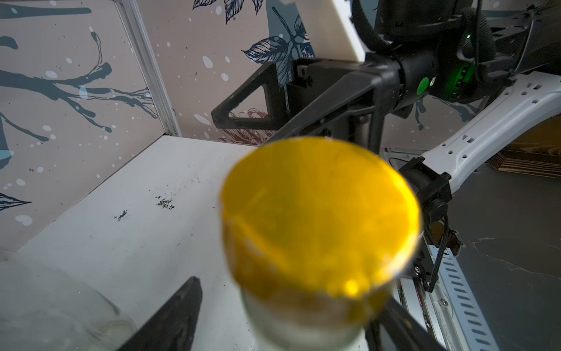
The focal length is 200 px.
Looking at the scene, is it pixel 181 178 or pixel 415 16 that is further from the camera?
pixel 181 178

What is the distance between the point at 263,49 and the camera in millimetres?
537

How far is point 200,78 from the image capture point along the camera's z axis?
0.641 meters

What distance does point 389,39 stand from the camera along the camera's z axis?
168mm

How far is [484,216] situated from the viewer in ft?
1.443

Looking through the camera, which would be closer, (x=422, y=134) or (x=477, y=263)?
(x=477, y=263)

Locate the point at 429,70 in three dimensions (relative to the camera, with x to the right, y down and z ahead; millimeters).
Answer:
(134, -84, 176)

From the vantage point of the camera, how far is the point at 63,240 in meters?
0.414

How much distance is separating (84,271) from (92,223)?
0.386ft

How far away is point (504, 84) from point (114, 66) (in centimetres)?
81.6

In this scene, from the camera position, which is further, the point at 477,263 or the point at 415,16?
the point at 477,263

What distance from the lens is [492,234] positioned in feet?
1.336

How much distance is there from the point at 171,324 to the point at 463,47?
0.271 meters

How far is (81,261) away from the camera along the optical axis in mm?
380

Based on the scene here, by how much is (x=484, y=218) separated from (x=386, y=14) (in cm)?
50.7

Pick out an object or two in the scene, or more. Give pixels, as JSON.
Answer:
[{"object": "cap", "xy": [318, 213]}]

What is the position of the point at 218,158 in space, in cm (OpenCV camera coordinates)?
(-19.3, -3.8, 62.8)

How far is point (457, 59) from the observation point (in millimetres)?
172
